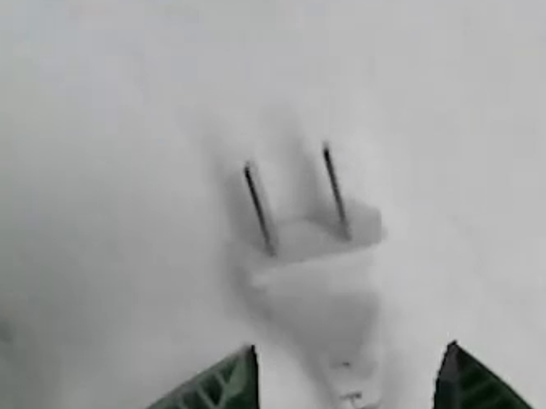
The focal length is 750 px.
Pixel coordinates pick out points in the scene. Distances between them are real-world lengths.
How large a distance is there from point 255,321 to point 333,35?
49mm

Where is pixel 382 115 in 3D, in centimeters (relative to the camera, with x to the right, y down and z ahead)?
(1.6, -1.3, 10.9)

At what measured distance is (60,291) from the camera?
123 millimetres

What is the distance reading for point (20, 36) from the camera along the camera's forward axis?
0.10m

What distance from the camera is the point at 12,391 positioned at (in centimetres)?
13.2

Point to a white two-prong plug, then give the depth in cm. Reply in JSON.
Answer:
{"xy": [311, 265], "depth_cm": 12.1}

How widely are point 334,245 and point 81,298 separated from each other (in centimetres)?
4.3

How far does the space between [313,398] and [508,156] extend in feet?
0.18

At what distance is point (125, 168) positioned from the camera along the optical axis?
0.11 meters

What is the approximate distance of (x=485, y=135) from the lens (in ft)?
0.36

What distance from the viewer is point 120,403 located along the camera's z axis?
133 mm

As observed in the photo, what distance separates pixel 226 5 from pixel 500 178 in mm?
48

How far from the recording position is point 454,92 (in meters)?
0.11

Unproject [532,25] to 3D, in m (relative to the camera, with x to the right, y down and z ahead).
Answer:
(0.036, -0.025, 0.104)

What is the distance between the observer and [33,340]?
127mm
